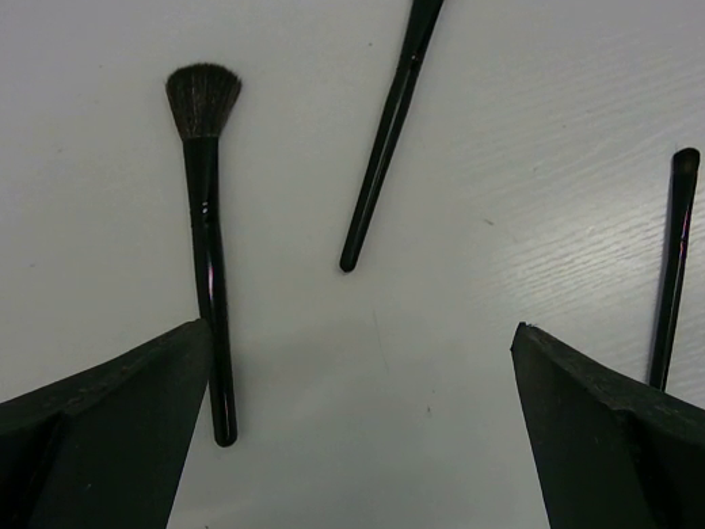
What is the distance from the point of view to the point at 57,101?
0.298 m

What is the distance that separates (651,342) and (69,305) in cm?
28.8

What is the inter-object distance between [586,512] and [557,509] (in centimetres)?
1.7

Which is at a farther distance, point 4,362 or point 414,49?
point 4,362

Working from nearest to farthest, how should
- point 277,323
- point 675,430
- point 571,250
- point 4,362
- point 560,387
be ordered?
point 675,430
point 560,387
point 571,250
point 277,323
point 4,362

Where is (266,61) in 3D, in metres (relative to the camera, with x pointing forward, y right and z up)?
(0.278, -0.044, 0.105)

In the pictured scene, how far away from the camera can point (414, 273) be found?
0.254 m

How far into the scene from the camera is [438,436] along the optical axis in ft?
0.801

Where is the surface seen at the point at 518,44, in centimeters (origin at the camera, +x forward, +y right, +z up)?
(25.5, 8.2, 10.8)

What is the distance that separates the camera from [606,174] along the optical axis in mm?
242

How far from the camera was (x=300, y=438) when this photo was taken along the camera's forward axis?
256 millimetres

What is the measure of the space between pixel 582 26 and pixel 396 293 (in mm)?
158

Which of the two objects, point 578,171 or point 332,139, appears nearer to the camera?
point 578,171

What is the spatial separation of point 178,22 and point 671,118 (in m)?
0.256

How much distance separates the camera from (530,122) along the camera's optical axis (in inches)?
9.87

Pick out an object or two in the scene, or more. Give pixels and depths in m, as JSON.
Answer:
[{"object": "thin black stick", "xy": [670, 267], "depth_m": 0.230}]

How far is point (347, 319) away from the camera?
257 millimetres

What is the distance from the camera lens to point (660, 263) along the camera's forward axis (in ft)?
0.766
